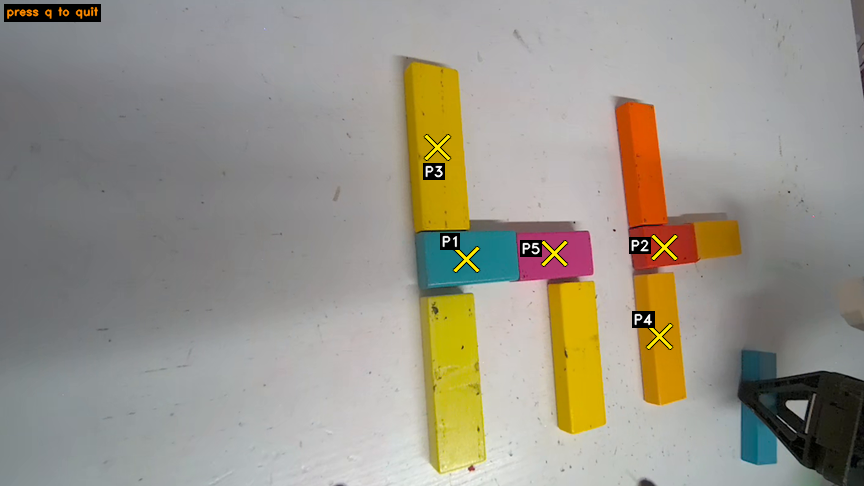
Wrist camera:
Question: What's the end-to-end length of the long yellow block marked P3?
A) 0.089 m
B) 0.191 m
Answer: A)

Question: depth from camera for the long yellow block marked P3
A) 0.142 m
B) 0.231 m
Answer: B)

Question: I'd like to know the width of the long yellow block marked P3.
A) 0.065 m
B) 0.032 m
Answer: B)

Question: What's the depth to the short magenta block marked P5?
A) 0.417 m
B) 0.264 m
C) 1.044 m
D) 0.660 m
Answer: B)

